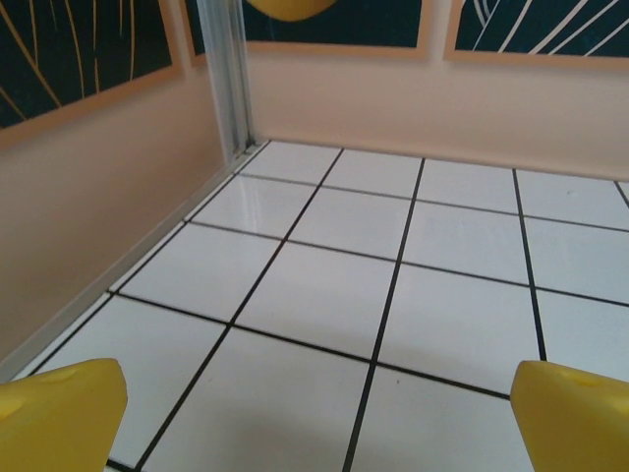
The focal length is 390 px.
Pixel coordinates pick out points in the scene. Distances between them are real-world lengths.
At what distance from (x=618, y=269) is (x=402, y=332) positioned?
7.38 inches

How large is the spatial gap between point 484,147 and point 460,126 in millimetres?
40

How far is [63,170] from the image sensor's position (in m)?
0.321

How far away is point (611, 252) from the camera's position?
0.317 m

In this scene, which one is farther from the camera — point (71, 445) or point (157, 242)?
point (157, 242)

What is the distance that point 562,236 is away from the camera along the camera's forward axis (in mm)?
336

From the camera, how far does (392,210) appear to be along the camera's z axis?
0.375 metres

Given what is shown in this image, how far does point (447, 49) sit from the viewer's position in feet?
1.421

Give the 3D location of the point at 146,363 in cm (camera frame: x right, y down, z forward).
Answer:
(-10.4, 7.9, 24.3)

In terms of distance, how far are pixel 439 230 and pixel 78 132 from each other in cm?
32.6

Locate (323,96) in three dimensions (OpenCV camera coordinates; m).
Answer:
(0.015, -0.186, 0.511)

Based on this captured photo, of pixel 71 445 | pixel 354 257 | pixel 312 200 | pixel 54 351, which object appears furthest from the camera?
pixel 312 200

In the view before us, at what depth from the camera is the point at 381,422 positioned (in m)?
0.209

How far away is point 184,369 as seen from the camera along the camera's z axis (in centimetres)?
23.9

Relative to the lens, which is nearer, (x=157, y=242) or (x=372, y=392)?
(x=372, y=392)

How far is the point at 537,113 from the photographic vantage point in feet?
1.442

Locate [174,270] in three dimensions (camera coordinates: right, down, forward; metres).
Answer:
(-0.112, 0.026, 0.314)

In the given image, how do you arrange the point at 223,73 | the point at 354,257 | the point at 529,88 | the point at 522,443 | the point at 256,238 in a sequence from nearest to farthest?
the point at 522,443 → the point at 354,257 → the point at 256,238 → the point at 529,88 → the point at 223,73

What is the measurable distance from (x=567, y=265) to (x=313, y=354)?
0.714 ft

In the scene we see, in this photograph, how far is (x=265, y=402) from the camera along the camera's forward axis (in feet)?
0.723

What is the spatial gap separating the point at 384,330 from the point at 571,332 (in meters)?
0.122

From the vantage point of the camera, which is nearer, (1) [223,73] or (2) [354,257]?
(2) [354,257]

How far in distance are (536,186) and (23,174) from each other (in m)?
0.468
